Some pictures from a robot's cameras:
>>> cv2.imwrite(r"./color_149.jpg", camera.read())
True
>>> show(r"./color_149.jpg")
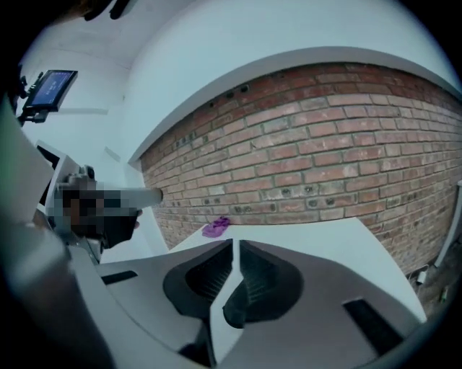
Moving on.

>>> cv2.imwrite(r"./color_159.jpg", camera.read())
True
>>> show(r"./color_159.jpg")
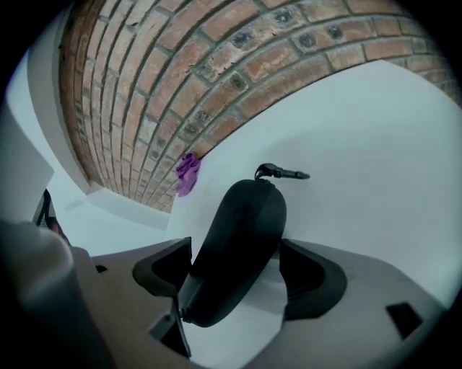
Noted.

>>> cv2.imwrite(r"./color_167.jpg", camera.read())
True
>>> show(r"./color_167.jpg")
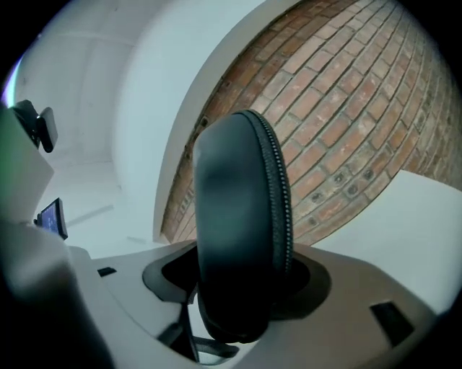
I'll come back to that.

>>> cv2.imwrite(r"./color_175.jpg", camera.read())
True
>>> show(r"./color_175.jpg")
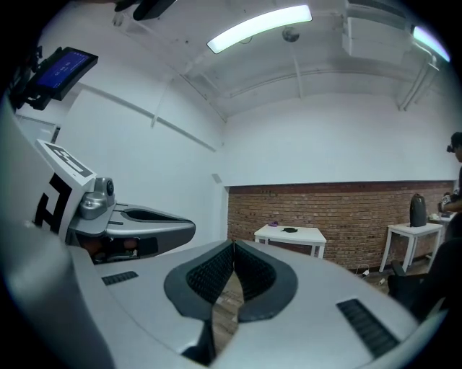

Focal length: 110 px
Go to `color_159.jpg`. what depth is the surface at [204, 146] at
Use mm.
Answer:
336
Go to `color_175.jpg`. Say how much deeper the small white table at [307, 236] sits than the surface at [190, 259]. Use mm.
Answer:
1019
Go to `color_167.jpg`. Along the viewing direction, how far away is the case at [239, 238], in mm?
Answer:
65
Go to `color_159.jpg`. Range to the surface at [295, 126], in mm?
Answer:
157
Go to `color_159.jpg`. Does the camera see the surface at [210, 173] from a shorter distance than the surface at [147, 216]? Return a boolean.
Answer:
True
